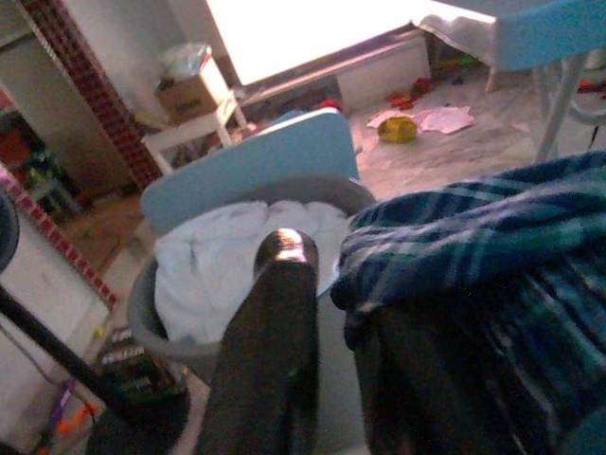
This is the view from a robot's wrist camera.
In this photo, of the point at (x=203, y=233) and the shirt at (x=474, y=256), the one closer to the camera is the shirt at (x=474, y=256).
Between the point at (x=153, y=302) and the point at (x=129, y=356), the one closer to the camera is the point at (x=153, y=302).
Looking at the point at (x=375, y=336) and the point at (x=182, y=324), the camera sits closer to the point at (x=375, y=336).
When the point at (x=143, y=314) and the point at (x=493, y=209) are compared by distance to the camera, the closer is the point at (x=493, y=209).
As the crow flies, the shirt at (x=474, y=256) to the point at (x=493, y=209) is 14 millimeters.
